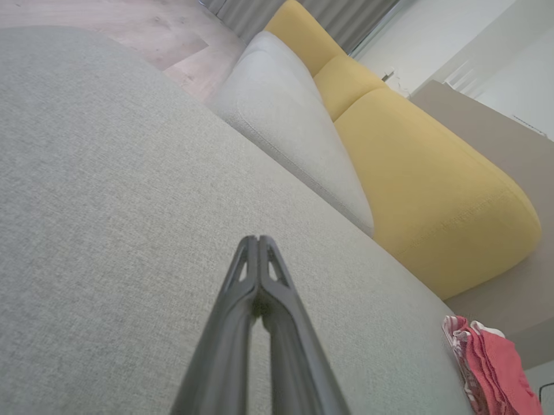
So how far away from us is the spot at pixel (486, 170) in this picture?
a. 169 cm
b. 115 cm
c. 79 cm
d. 247 cm

c.

Is the spot at pixel (300, 210) at less than 76 cm from the camera?
a. No
b. Yes

b.

Does the spot at pixel (274, 132) fall at a range of less than 54 cm from the camera?
a. No
b. Yes

a.

Which is the far one, the spot at pixel (355, 327) or the spot at pixel (258, 383)?
a. the spot at pixel (258, 383)
b. the spot at pixel (355, 327)

b.

Could you estimate how far the spot at pixel (107, 75) is from the camera?
a. 30 cm
b. 21 cm

a.

From this vantage point, how far off is the spot at pixel (438, 338)?
a. 426 cm
b. 98 cm
c. 47 cm
d. 204 cm

c.

Measure the straight-line distance from the spot at pixel (438, 338) to the spot at pixel (258, 383).
a. 4 cm
b. 8 cm
c. 18 cm
d. 40 cm

d.

